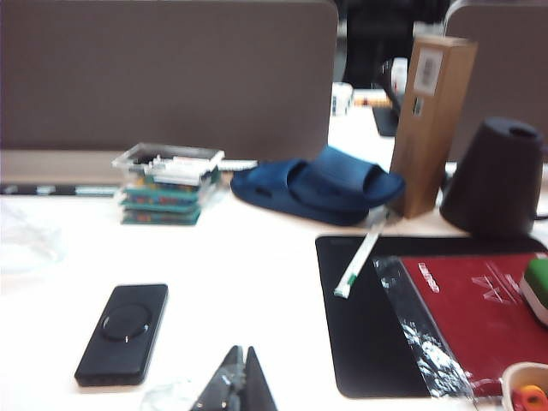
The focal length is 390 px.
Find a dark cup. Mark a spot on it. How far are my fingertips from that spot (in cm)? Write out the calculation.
Where the fingertips would meet: pixel (242, 355), depth: about 9.6 cm
Dark cup: pixel (491, 193), depth: about 61.3 cm
Forward = object depth - fingertip depth = 61.3 - 9.6 = 51.7 cm
Right of the fingertips: about 34.2 cm
Down from the fingertips: about -5.5 cm
Total distance = sqrt(forward^2 + right^2 + down^2) = sqrt(51.7^2 + 34.2^2 + (-5.5)^2) = 62.2 cm
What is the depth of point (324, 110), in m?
0.786
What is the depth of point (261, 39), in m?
0.718
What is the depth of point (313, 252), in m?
0.602
